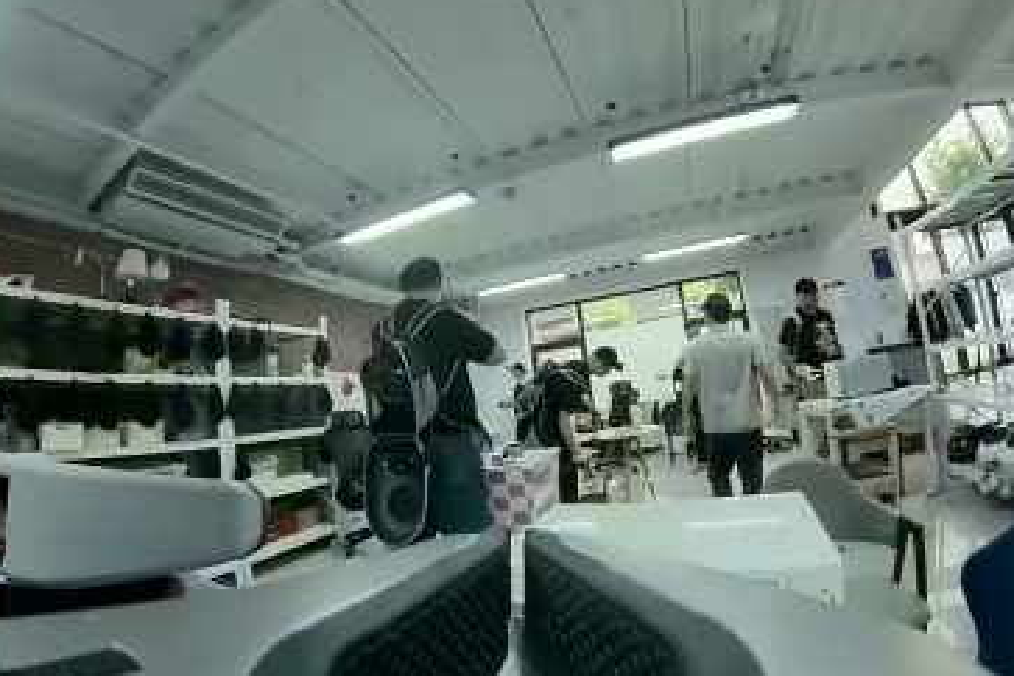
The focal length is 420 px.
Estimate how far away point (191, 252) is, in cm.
304.9
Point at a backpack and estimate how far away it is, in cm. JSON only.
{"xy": [400, 384], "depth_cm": 176.9}
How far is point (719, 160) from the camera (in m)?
3.442
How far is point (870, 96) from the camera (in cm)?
213.0
